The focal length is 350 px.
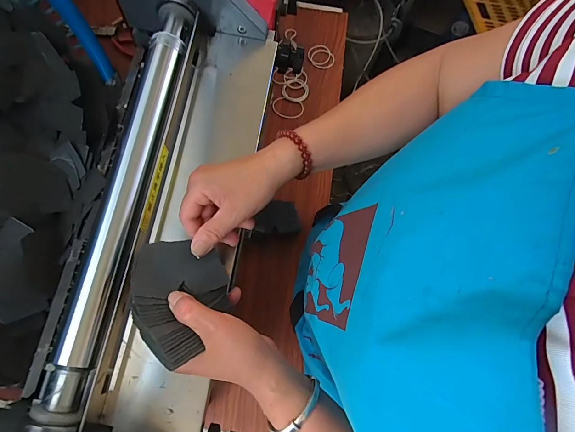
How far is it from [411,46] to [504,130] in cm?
150.4

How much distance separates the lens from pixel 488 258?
0.599 ft

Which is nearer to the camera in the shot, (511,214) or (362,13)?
(511,214)

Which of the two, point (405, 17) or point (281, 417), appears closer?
point (281, 417)

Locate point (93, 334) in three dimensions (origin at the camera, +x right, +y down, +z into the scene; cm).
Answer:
(-19.3, 11.8, 33.6)

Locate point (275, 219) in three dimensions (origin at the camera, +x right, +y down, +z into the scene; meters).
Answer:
(-0.021, 0.008, 0.594)

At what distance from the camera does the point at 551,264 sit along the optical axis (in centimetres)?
16.1

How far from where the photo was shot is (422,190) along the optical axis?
22.8cm

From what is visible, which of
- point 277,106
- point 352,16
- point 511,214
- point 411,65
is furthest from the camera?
point 352,16

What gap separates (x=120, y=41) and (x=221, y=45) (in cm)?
32.7

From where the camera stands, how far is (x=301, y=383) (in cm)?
31.0

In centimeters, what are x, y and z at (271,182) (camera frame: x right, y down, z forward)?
(-1.6, -3.2, 33.3)

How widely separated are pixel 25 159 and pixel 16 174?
24mm

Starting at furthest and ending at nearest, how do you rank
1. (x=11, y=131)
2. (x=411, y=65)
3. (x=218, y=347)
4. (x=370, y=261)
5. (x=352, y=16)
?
(x=352, y=16) > (x=11, y=131) > (x=411, y=65) > (x=218, y=347) > (x=370, y=261)

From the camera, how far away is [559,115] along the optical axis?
187 mm

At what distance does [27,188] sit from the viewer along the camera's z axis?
0.474 meters

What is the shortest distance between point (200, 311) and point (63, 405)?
16.3cm

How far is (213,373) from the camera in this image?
0.290 meters

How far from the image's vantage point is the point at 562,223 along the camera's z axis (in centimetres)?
16.4

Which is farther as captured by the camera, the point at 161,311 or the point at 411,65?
the point at 411,65

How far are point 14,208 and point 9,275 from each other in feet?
0.323

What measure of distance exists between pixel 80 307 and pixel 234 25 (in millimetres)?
395

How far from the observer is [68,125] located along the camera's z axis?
501mm
